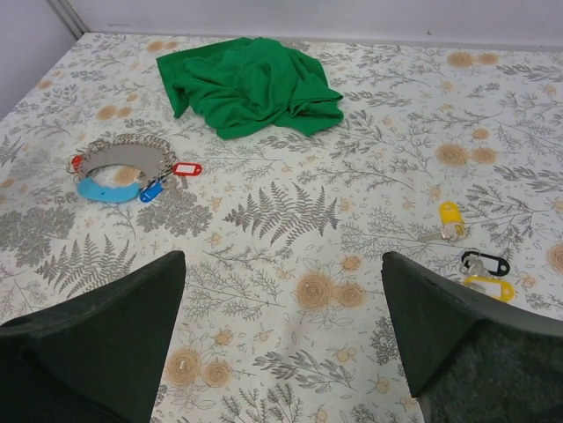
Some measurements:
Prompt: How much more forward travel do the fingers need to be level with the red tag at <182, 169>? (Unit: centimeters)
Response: 31.6 centimeters.

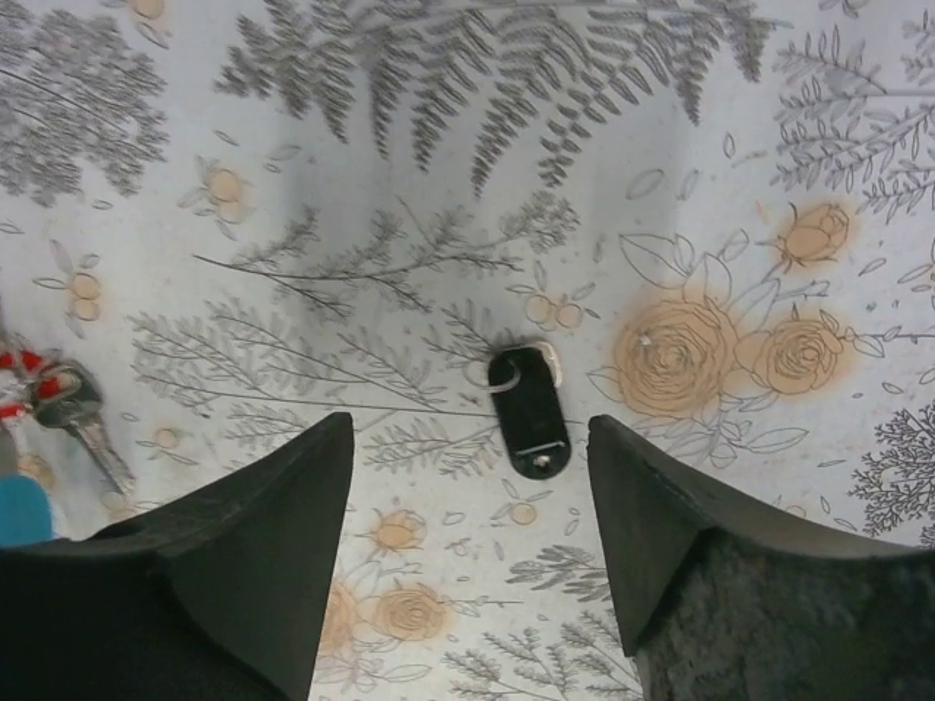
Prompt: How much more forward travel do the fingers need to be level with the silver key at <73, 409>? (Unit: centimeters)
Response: 3.1 centimeters.

